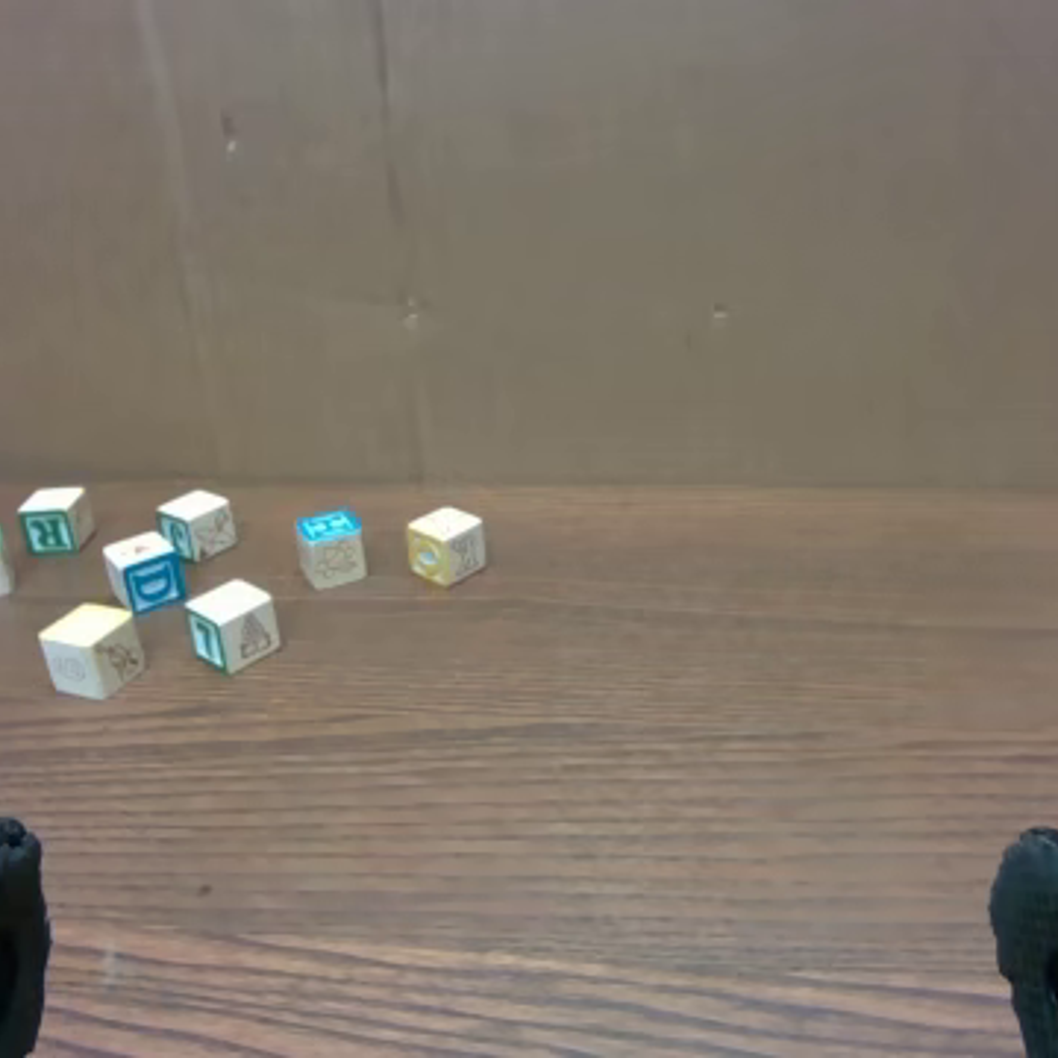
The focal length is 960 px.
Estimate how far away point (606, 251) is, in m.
0.579
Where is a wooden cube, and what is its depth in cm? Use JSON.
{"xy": [89, 642], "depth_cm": 42.9}
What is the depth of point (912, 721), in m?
0.405
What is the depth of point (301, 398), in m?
0.646
